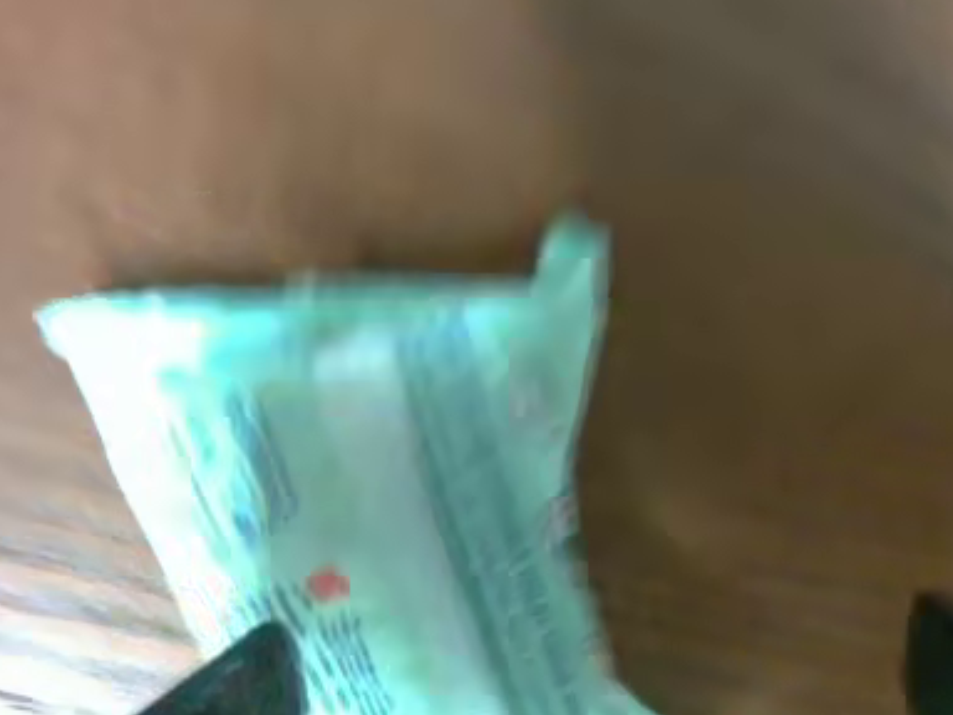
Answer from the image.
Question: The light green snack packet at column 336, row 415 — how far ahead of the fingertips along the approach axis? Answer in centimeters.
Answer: About 3.9 centimeters

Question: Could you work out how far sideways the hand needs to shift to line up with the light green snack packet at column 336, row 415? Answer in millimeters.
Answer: Left by 38 millimeters

